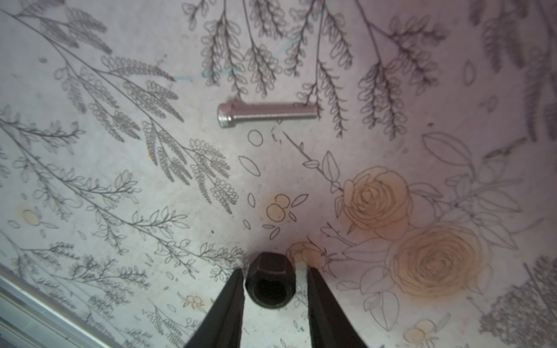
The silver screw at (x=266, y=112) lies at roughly 7.4 cm from the camera.
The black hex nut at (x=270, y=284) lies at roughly 8.9 cm from the camera.
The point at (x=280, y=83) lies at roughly 7.1 cm from the camera.
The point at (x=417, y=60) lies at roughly 6.5 cm from the camera.
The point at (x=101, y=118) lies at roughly 8.2 cm from the camera.
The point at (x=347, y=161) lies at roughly 7.8 cm from the camera.
